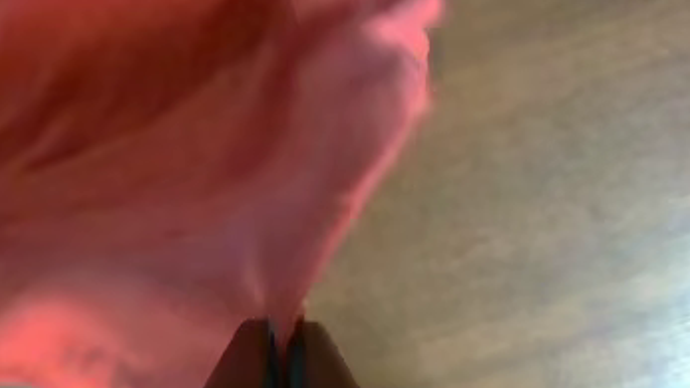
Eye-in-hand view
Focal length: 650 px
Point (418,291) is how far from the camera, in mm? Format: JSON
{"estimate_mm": 432}
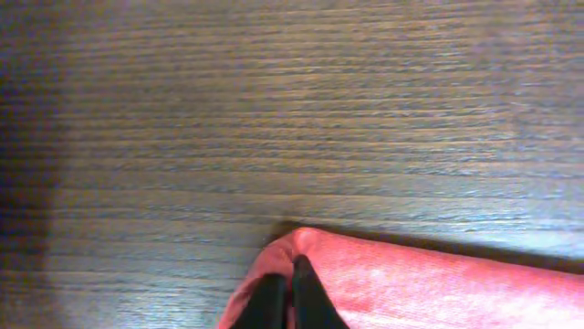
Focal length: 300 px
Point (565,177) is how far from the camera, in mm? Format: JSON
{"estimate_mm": 92}
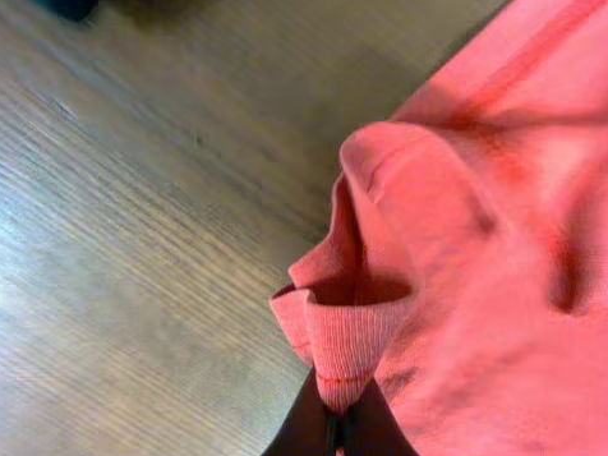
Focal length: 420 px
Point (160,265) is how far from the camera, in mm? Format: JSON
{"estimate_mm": 118}
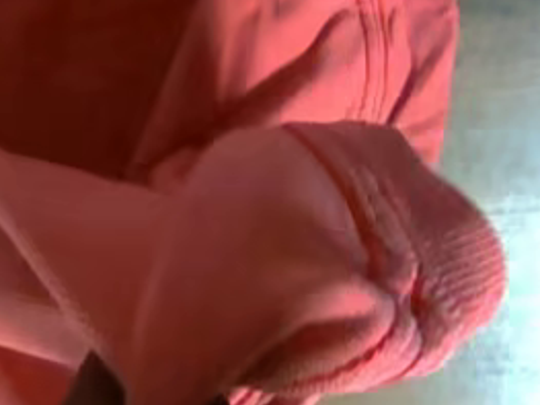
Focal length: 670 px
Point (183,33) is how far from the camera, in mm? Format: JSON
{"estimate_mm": 241}
